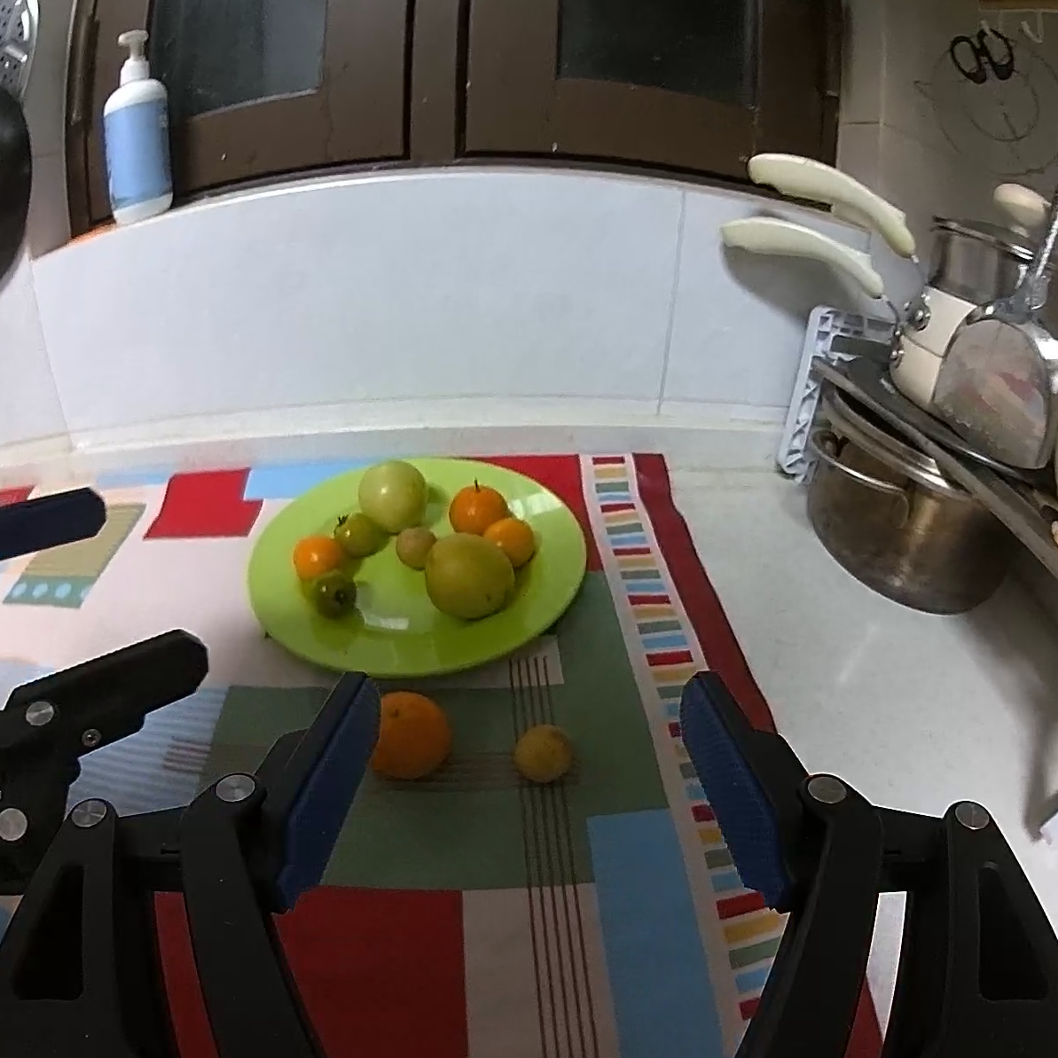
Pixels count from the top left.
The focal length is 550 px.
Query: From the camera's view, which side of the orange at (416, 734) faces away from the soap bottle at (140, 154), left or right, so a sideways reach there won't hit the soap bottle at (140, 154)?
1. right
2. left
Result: 1.
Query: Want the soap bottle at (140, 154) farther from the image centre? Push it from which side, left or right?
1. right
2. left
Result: 1.
